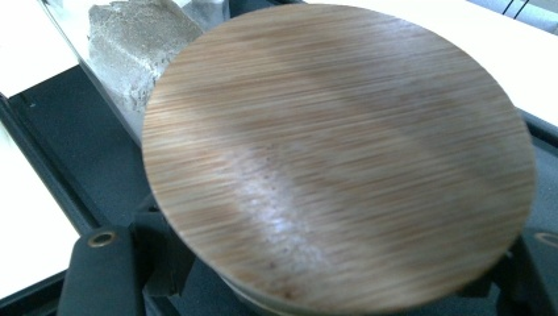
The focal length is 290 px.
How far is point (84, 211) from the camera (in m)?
0.118
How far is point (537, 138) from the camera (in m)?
0.158
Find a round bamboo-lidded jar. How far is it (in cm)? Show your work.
Pixel: (338, 154)
Opposite edges: (144, 159), (533, 159)
Span in pixels = 533 - 144 = 389 px
Physical span ≈ 5.9 cm
Depth = focal length × physical span / span in pixels = 290 × 5.9 / 389 = 4.4 cm
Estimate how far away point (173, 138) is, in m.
0.045
